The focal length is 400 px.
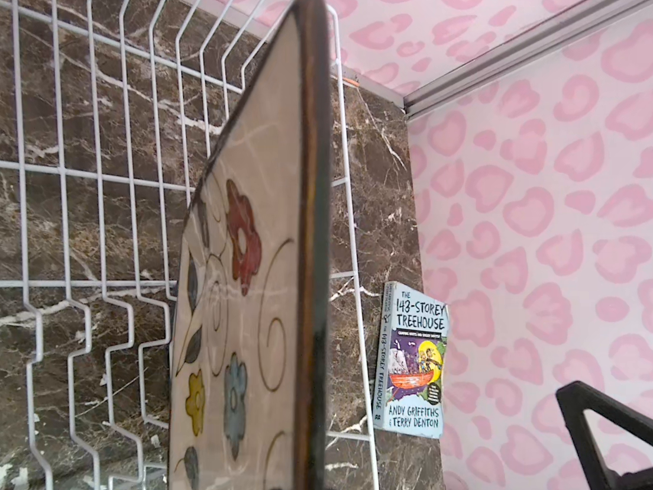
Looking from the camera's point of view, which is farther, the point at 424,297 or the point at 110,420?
the point at 424,297

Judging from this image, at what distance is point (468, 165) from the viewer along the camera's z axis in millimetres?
726

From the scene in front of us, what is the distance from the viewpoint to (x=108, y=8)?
370 millimetres

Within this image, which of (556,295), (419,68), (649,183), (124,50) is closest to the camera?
(124,50)

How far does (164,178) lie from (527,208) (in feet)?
1.811

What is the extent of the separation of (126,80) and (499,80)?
57.9 cm

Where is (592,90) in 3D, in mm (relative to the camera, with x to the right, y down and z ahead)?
(375, -201, 613)

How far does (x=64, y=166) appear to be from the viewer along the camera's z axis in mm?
307

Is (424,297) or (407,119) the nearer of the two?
(424,297)

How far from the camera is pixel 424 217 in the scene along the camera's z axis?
78.0cm

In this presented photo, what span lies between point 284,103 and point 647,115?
2.164ft

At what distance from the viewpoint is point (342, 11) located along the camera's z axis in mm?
542

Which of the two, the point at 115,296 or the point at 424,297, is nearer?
the point at 115,296

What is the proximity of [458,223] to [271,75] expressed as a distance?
68.4cm

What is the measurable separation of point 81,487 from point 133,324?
12.2 cm

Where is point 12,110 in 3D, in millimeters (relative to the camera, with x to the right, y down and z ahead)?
(-239, -94, 297)

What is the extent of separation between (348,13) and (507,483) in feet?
2.352

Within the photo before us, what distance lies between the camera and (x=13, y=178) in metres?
0.288

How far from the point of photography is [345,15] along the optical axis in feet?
1.802

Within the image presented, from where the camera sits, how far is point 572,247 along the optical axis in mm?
619

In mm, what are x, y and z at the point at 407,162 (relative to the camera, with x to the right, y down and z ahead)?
(136, -129, 712)

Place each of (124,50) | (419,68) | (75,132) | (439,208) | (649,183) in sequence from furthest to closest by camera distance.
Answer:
(439,208) > (419,68) > (649,183) > (124,50) > (75,132)

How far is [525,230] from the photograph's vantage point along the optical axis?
26.09 inches
